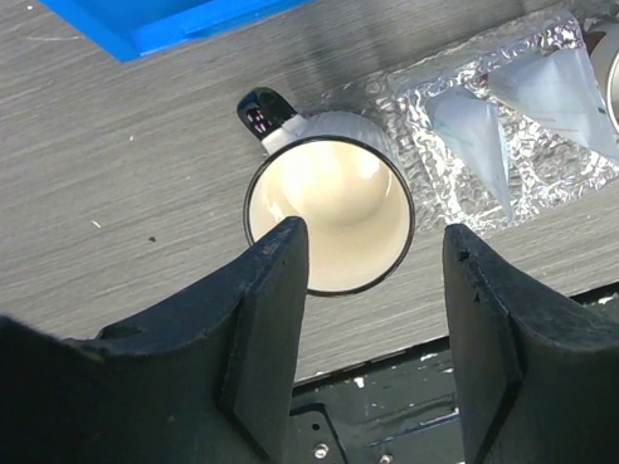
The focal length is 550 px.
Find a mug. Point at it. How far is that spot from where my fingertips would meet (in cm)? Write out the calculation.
Where the fingertips would meet: pixel (373, 231), depth ≈ 14.9 cm
Mug: pixel (329, 180), depth ≈ 36.6 cm
Ahead = object depth − fingertip depth = 36.6 − 14.9 = 21.7 cm
Right of the fingertips ≈ -3.3 cm
Down from the fingertips ≈ -0.8 cm
Total distance = √(ahead² + right² + down²) = √(21.7² + (-3.3)² + (-0.8)²) = 22.0 cm
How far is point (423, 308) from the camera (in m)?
0.409
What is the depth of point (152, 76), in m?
0.359
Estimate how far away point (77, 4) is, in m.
0.252
